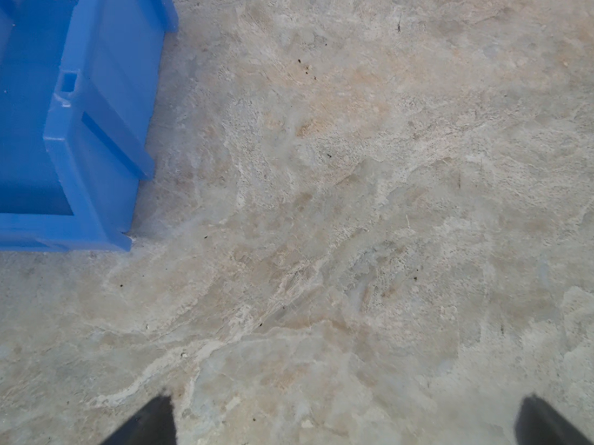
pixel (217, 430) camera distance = 26.7cm
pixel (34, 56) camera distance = 34.4cm
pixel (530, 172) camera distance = 30.6cm
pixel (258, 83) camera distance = 33.7cm
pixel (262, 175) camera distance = 31.4cm
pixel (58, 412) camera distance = 27.5cm
